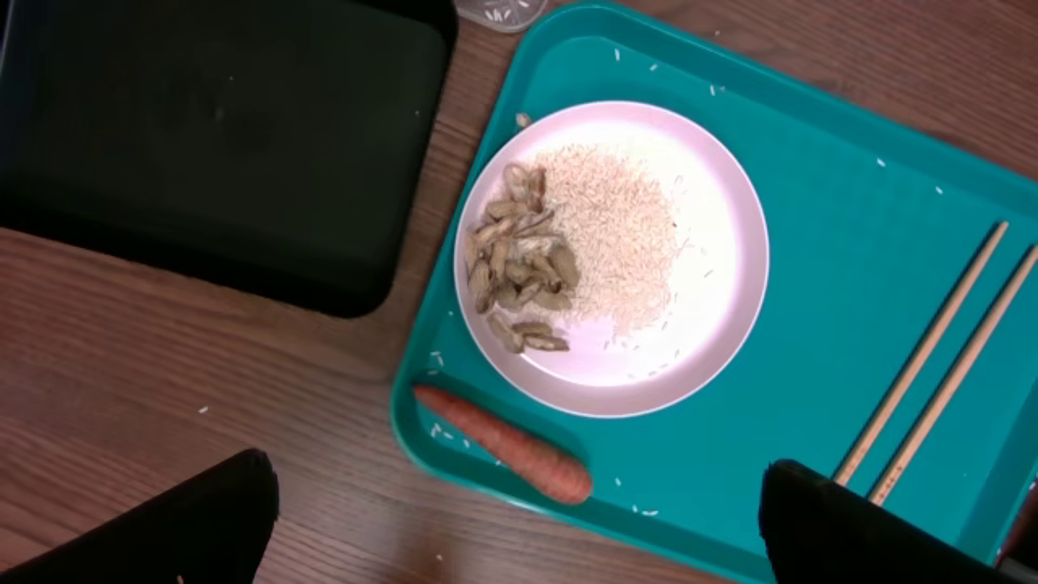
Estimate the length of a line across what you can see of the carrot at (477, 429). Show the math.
Physical size ≈ 12.3 cm
Opposite edges: (416, 394), (589, 493)
Apparent size = √((589 - 416)² + (493 - 394)²) = 199 px
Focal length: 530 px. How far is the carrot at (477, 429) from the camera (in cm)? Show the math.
Distance from the camera = focal length · physical size / apparent size = 530 · 12.3 / 199 = 32.8 cm
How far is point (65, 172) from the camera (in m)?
0.31
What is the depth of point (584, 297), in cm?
32.5
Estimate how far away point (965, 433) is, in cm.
35.3
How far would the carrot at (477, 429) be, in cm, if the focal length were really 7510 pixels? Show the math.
Distance from the camera = focal length · physical size / apparent size = 7510 · 12.3 / 199 = 464.2 cm
